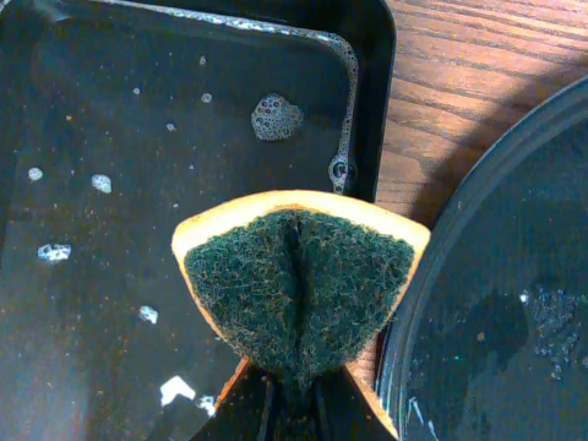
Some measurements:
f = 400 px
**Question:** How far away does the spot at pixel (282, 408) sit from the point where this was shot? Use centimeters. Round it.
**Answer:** 7

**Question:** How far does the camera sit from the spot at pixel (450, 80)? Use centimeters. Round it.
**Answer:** 20

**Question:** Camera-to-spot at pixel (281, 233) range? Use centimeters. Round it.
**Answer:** 8

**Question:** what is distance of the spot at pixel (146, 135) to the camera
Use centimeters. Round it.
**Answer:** 19

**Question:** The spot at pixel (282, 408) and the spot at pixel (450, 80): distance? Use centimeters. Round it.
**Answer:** 18

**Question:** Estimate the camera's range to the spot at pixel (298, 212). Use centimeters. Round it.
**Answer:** 8

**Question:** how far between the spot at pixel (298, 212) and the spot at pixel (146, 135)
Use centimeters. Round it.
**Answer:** 13

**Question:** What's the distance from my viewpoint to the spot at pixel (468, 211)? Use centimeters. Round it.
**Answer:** 19

